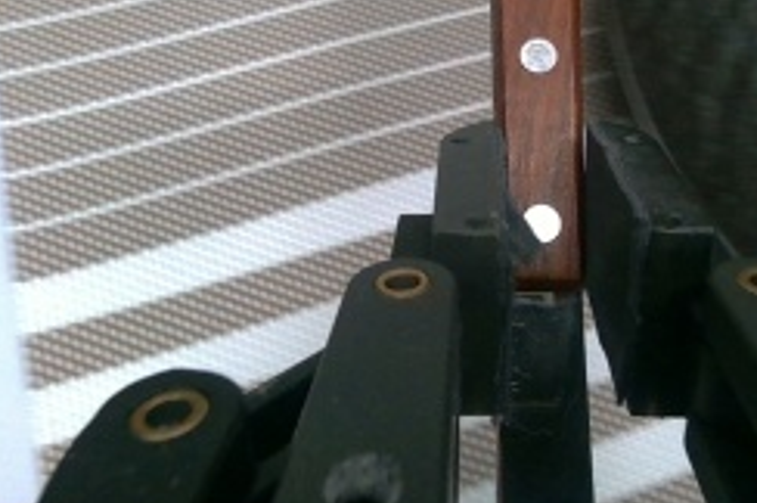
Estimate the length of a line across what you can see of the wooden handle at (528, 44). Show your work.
Physical span ≈ 1.2 cm
Opposite edges: (493, 45), (577, 43)
Span in the image = √((577 - 493)² + (45 - 43)²) = 84 px
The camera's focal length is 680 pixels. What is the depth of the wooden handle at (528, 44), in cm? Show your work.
Depth = focal length · physical span / span in the image = 680 · 1.2 / 84 = 9.7 cm
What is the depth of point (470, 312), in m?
0.077
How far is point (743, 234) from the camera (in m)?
0.137
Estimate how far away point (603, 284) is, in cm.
8.7
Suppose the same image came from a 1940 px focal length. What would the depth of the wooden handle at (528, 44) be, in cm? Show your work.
Depth = focal length · physical span / span in the image = 1940 · 1.2 / 84 = 27.7 cm
